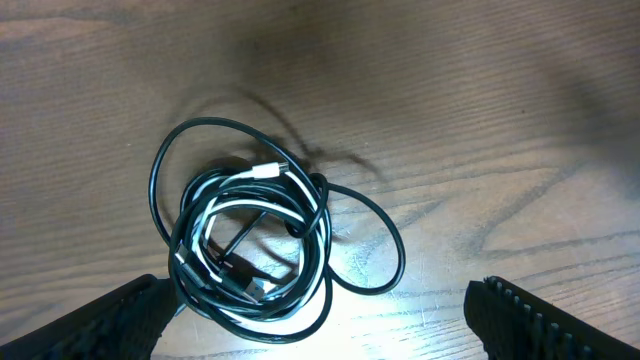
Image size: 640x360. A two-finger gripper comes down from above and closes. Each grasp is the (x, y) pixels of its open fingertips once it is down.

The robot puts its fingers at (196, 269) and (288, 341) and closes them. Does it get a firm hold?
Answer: No

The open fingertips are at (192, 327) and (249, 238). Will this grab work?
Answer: Yes

